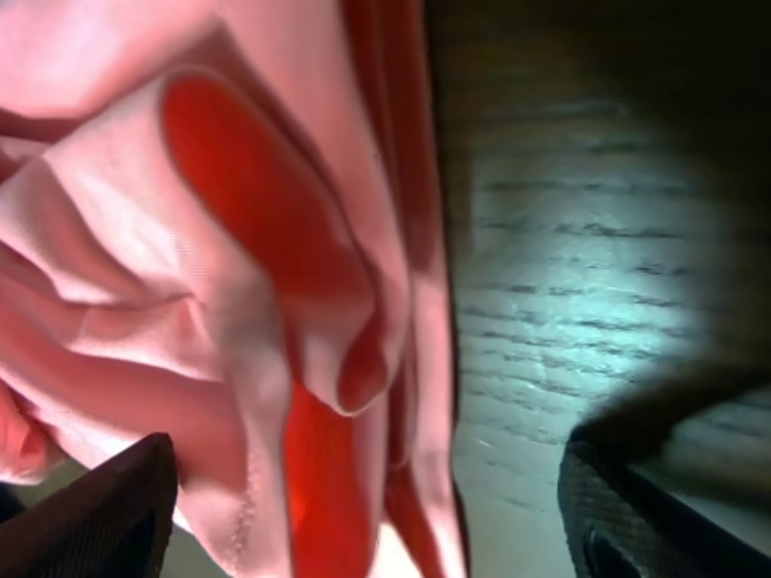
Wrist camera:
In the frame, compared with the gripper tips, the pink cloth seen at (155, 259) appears higher.
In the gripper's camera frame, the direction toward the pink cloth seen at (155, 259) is up.
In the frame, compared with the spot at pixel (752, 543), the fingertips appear higher.
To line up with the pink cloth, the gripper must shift left.
